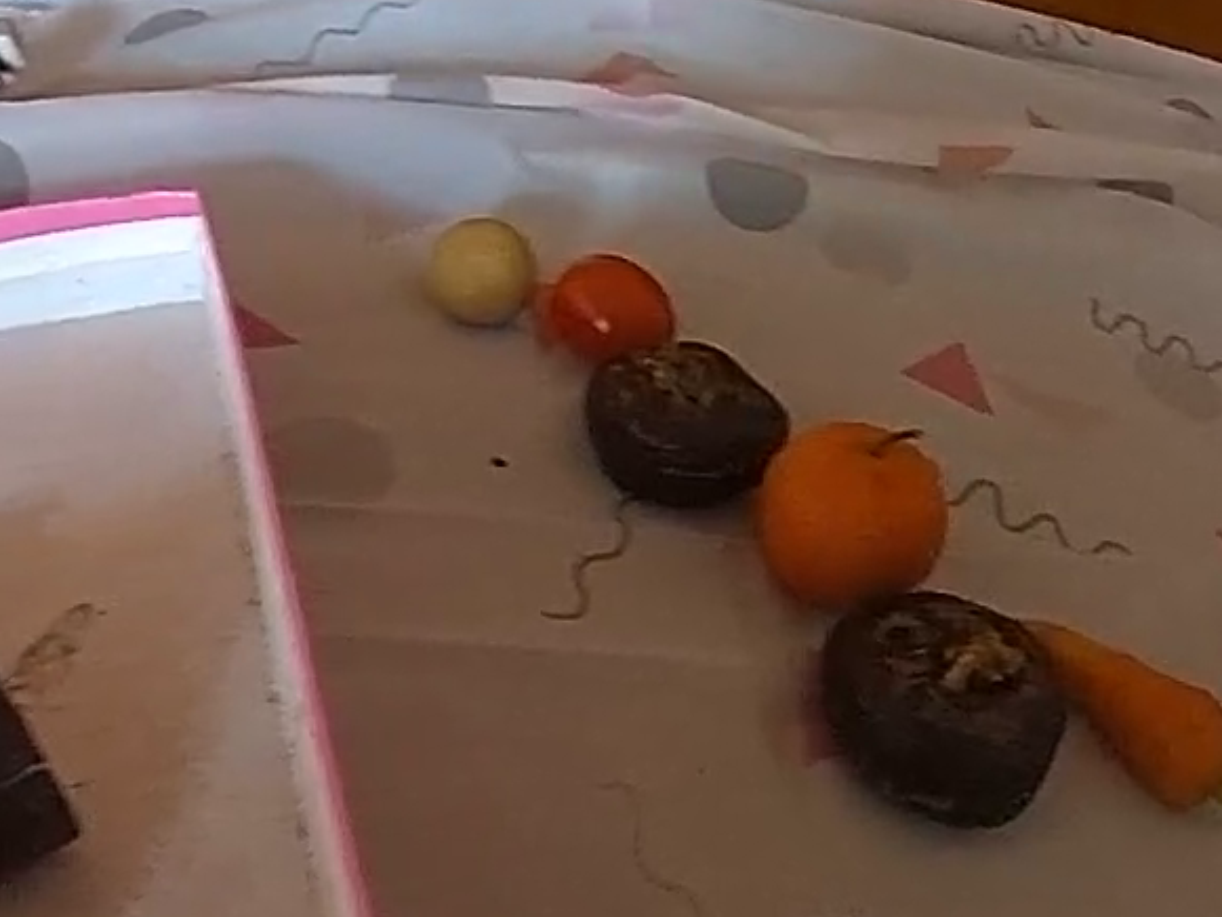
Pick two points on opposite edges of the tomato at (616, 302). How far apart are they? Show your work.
Actual size ≈ 3.2 cm
Edges: (534, 323), (667, 290)
Size in the image = sqrt((667 - 534)^2 + (323 - 290)^2) = 137 px
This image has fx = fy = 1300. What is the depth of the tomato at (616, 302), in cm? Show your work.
Distance from the camera = focal length * actual size / size in the image = 1300 * 3.2 / 137 = 30.4 cm
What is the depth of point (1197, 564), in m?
0.273
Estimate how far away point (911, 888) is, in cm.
21.3
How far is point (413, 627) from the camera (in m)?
0.245
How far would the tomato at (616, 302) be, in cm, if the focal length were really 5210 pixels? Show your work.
Distance from the camera = focal length * actual size / size in the image = 5210 * 3.2 / 137 = 121.7 cm
